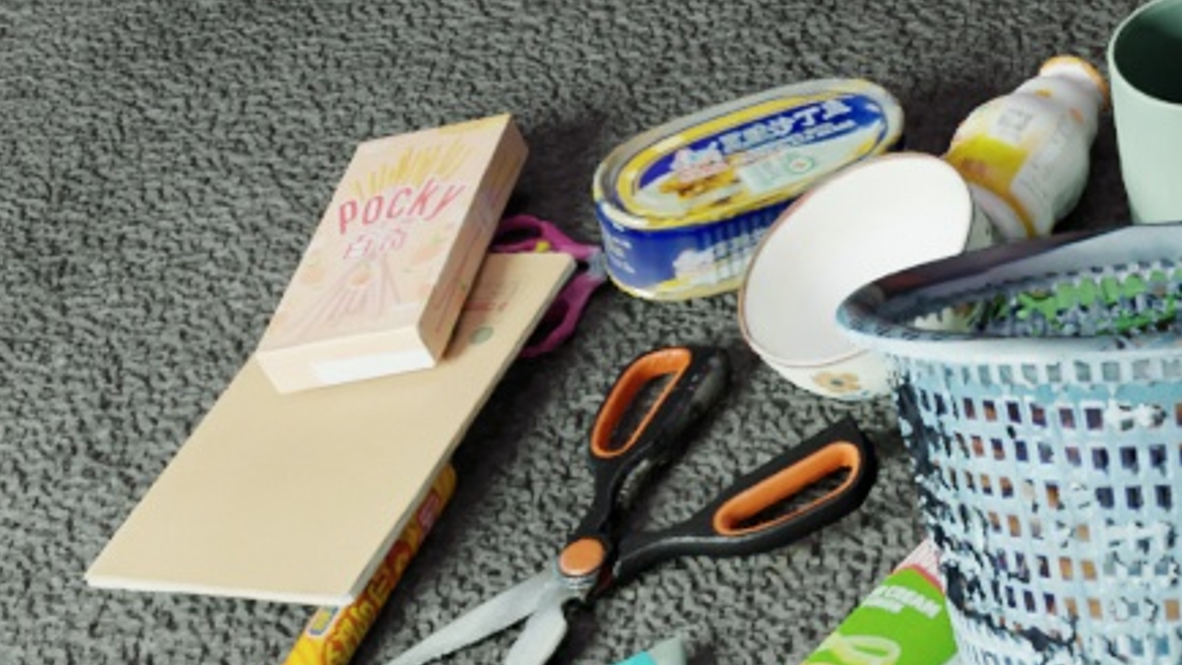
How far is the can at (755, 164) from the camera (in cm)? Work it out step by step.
Edge pixels: (599, 228), (901, 133)
True size ~ 14.4 cm
Apparent size = sqrt((901 - 599)**2 + (228 - 133)**2) = 317 px
Focal length ~ 2500 px
Depth = focal length * true size / apparent size = 2500 * 14.4 / 317 = 113.6 cm
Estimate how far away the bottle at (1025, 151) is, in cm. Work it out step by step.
Edge pixels: (1046, 60), (1045, 235)
True size ~ 7.8 cm
Apparent size = sqrt((1046 - 1045)**2 + (235 - 60)**2) = 175 px
Depth = focal length * true size / apparent size = 2500 * 7.8 / 175 = 111.4 cm
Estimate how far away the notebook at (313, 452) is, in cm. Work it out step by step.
Edge pixels: (88, 581), (572, 260)
True size ~ 25.5 cm
Apparent size = sqrt((572 - 88)**2 + (581 - 260)**2) = 581 px
Depth = focal length * true size / apparent size = 2500 * 25.5 / 581 = 109.7 cm
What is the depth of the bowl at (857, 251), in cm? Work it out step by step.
Edge pixels: (923, 152), (793, 384)
True size ~ 11.3 cm
Apparent size = sqrt((923 - 793)**2 + (384 - 152)**2) = 266 px
Depth = focal length * true size / apparent size = 2500 * 11.3 / 266 = 106.2 cm
